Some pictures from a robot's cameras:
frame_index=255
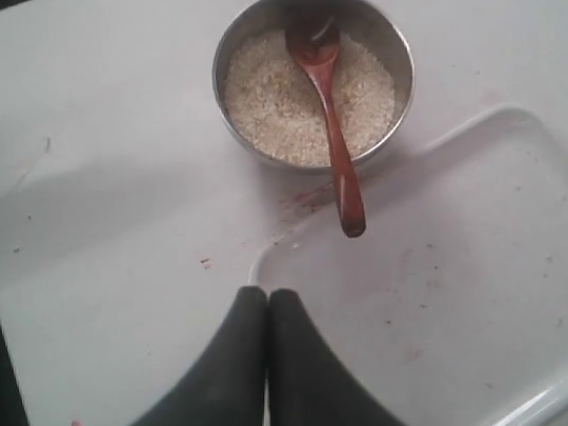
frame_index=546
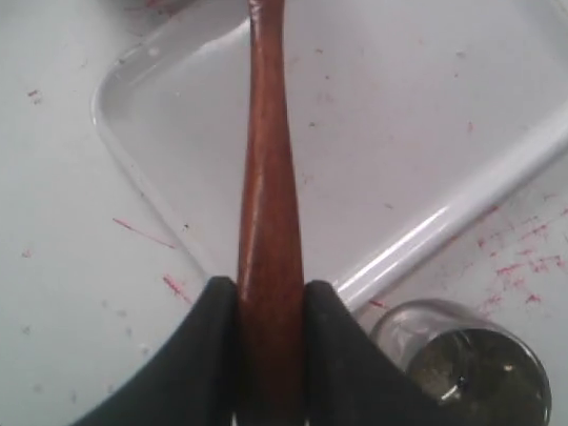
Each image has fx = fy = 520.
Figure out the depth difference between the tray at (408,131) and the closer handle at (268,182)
~0.197 m.

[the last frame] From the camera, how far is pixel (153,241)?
~0.297 m.

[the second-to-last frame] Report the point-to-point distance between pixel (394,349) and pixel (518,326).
~0.085 m.

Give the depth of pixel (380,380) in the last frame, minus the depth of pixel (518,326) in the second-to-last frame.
-0.282 m.

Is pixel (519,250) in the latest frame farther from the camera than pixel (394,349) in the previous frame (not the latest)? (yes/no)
No.

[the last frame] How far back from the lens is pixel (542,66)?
~0.324 m.

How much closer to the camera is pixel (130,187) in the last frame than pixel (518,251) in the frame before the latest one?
0.079 m.

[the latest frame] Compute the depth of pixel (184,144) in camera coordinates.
~0.304 m.

